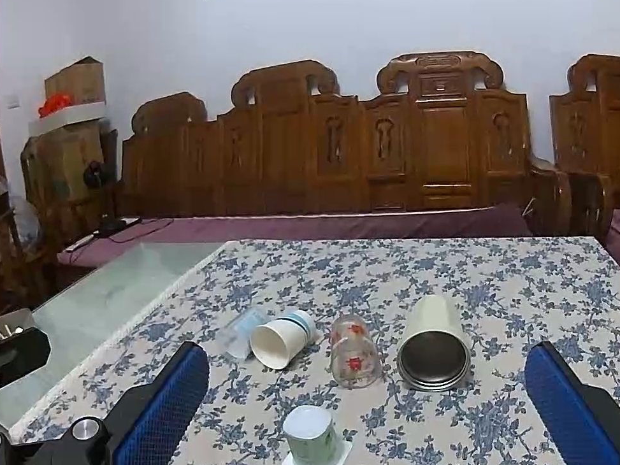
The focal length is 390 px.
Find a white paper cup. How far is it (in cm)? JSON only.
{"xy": [285, 336], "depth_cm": 52.3}
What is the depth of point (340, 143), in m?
1.644
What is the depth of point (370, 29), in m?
1.525
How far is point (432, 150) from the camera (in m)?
1.558
